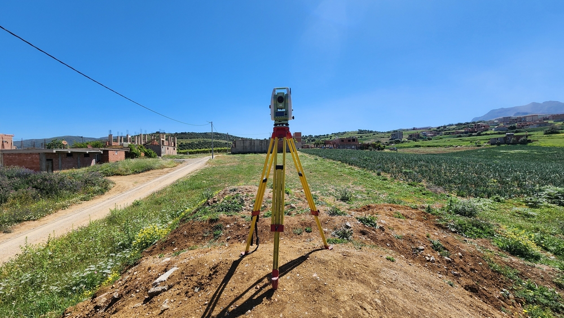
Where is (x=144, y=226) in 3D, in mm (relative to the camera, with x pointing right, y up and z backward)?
(-4739, -2316, -7680)

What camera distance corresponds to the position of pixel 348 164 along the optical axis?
26.5 meters

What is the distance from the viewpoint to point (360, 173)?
19.2 metres

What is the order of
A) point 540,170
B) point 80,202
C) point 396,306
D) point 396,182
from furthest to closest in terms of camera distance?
point 540,170 → point 396,182 → point 80,202 → point 396,306

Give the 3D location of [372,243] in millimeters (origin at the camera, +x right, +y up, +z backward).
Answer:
(2081, -1932, -5117)

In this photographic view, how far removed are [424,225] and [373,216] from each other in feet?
5.36

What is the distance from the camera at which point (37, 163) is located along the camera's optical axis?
22.9m

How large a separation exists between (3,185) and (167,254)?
14.2m

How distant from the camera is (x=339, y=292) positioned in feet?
9.93

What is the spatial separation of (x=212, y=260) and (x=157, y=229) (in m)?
3.82

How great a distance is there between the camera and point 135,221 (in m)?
8.25

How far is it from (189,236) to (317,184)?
9.40 m

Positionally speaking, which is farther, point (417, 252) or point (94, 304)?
point (417, 252)

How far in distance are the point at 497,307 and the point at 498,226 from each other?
464cm

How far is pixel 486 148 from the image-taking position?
58938mm

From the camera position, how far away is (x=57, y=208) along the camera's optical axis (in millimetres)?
10984

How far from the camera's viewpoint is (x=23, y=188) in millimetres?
12383

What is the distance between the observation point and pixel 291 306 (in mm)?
2762

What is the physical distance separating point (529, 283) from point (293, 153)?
5.20 metres

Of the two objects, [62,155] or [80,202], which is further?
[62,155]

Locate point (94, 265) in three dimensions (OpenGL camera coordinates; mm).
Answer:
(-4394, -2498, -5215)

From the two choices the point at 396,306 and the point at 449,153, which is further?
the point at 449,153

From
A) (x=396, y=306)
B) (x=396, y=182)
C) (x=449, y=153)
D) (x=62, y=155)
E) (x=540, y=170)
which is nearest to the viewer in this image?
(x=396, y=306)
